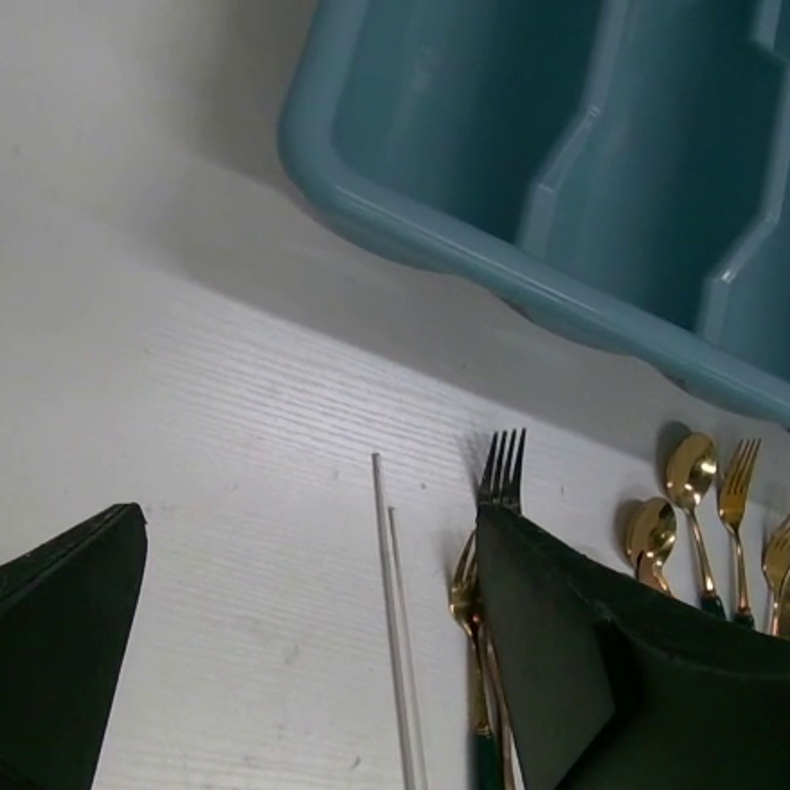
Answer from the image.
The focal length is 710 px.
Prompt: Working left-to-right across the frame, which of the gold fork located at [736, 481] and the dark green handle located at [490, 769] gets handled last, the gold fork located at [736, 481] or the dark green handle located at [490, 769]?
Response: the gold fork

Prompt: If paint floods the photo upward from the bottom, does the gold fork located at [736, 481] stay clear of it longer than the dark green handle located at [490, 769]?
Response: yes

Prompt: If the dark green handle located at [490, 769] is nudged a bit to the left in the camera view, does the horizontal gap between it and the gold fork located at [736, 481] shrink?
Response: no

